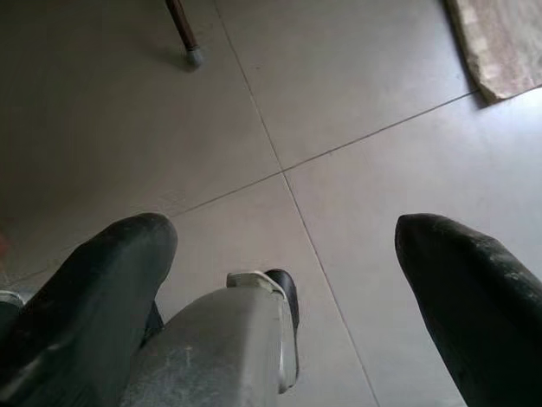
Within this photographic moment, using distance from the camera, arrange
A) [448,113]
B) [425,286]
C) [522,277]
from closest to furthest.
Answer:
[522,277] → [425,286] → [448,113]

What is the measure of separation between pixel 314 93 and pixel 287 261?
30.6 centimetres

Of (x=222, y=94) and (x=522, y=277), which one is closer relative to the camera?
(x=522, y=277)

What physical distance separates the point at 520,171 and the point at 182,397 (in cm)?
68.0

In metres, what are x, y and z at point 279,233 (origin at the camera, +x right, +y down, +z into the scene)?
(0.015, 0.054, 0.630)

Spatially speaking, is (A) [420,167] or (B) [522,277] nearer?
(B) [522,277]

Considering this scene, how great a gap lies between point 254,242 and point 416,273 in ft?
1.801

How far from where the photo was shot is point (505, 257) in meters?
0.067

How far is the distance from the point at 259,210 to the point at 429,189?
302 millimetres

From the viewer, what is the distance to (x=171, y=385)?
0.413 ft

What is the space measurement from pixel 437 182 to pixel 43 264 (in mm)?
753

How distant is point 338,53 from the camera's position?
2.036 feet

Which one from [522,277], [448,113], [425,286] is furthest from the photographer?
[448,113]

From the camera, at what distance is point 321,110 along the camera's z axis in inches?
24.54

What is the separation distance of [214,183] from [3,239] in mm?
439

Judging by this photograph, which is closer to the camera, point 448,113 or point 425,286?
point 425,286

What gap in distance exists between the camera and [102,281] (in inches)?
2.51

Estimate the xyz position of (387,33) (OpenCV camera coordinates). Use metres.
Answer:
(0.207, -0.302, 0.616)

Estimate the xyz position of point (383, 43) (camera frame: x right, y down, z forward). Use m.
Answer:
(0.199, -0.284, 0.617)

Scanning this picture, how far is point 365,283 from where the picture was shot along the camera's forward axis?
24.49 inches

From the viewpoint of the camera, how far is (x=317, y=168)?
62.5 cm

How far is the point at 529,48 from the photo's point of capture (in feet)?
1.971

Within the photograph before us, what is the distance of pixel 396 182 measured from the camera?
0.618 m
